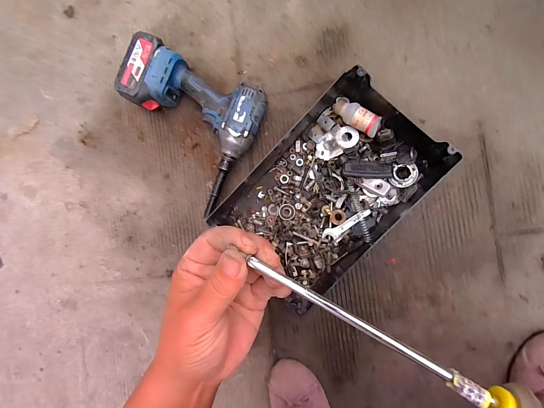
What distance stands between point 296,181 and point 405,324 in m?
0.31

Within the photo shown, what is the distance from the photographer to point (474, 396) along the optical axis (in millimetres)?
135

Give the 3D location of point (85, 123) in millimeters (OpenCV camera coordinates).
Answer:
(-378, -163, 532)

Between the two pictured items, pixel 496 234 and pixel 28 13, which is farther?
pixel 28 13

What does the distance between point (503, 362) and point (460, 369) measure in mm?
68

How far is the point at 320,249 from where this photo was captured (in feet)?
1.47

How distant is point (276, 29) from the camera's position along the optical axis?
1.605ft

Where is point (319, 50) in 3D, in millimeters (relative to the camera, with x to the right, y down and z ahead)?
(87, -280, 476)

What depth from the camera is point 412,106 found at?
1.495 feet

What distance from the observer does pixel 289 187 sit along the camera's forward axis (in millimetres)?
472

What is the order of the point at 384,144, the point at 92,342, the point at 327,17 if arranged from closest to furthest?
the point at 384,144 < the point at 327,17 < the point at 92,342

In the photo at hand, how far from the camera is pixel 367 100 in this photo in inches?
16.55

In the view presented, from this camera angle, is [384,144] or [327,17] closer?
[384,144]

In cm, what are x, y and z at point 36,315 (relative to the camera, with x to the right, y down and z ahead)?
(-49.4, 23.5, 55.0)

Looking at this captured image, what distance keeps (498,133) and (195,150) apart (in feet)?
1.73

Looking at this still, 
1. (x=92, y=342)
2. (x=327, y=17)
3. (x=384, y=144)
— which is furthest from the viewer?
(x=92, y=342)

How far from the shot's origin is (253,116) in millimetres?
444

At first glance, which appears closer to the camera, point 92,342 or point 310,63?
point 310,63

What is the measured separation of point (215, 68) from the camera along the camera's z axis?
1.654 feet

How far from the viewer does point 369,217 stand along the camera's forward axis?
44.1 centimetres

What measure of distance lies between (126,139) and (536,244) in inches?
29.66

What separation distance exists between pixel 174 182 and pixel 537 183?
0.63m

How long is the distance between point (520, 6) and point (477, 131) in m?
0.21
